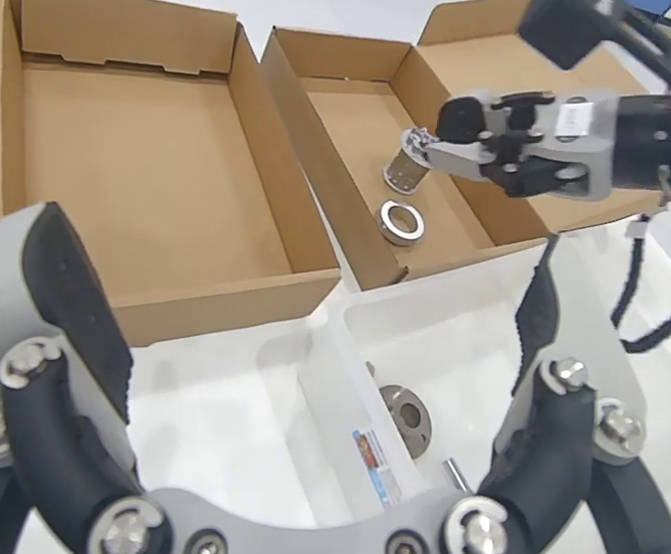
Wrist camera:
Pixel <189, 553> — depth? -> Roughly 6.4cm from the viewpoint.
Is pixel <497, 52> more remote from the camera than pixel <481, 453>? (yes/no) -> Yes.
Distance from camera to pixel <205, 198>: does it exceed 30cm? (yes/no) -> Yes.
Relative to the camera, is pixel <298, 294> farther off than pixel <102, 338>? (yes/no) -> Yes.
